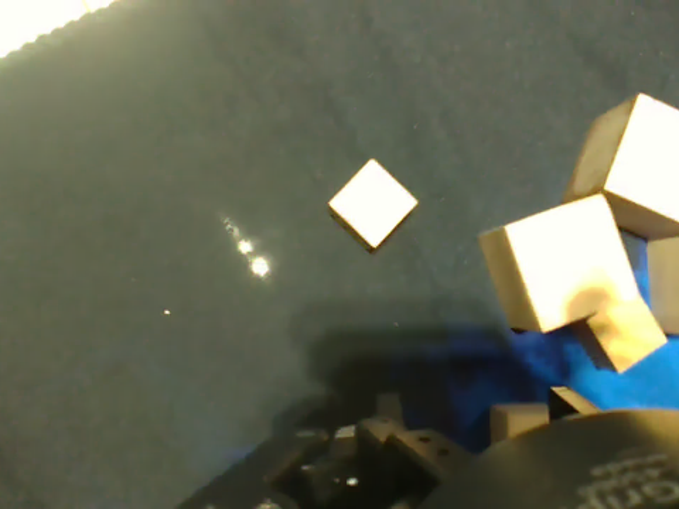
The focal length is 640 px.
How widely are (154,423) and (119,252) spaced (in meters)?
0.09

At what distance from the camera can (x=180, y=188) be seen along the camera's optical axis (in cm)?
32.6

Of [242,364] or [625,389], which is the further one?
[625,389]

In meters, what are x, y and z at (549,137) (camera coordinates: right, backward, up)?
(0.117, -0.354, 0.065)

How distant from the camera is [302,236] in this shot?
0.33 m

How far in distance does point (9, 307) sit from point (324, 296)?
0.490 ft

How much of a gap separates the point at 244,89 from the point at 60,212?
0.359 ft

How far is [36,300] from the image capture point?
312 mm

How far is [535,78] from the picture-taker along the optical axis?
35.7cm

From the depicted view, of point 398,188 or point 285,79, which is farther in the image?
point 285,79

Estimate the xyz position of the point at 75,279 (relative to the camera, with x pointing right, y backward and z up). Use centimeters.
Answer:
(-12.7, -31.5, -1.2)

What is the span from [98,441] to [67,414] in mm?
19

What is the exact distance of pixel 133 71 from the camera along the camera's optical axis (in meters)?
0.33

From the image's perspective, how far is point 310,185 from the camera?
0.33m

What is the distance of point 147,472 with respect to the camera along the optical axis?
12.21 inches

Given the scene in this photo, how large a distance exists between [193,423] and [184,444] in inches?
0.42

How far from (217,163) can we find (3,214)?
103 mm

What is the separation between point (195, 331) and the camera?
31.9 cm

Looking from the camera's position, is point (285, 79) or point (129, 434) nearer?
point (129, 434)

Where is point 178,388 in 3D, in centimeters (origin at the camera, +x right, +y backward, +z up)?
(-7.8, -31.6, -6.5)

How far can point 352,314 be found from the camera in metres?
0.33
